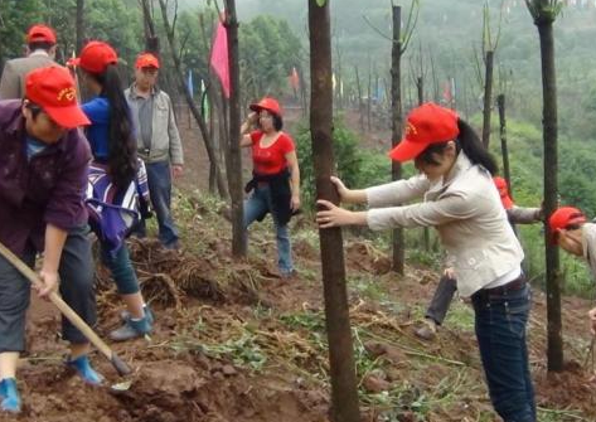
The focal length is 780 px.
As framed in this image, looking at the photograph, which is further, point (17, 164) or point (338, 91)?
point (338, 91)

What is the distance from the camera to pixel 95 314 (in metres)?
3.63

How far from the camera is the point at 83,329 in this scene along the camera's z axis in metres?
3.33

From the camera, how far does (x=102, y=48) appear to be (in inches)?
157

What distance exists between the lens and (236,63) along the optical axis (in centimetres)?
641

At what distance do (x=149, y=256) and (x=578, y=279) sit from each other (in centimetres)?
891

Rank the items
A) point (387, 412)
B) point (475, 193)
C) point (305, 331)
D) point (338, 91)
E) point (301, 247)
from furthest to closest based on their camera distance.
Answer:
point (338, 91)
point (301, 247)
point (305, 331)
point (387, 412)
point (475, 193)

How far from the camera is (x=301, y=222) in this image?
38.2 ft

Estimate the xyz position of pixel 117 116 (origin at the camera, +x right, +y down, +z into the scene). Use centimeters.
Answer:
(-94, -49, 411)

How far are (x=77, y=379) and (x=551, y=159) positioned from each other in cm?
303

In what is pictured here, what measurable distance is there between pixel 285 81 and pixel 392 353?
1423 inches

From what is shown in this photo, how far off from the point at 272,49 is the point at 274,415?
34.2 metres

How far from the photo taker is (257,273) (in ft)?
19.7

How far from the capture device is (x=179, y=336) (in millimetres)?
4220

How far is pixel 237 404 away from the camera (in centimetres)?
360

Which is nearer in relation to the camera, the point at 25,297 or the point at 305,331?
the point at 25,297

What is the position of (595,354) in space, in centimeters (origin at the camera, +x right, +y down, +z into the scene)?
(172, 83, 452)

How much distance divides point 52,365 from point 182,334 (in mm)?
771

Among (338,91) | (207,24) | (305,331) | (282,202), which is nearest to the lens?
(305,331)

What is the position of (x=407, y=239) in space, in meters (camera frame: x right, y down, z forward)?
(1.94, 0.52, 13.86)

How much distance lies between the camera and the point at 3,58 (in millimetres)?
15483

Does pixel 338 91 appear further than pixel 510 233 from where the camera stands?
Yes

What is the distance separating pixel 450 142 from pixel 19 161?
1.67 m
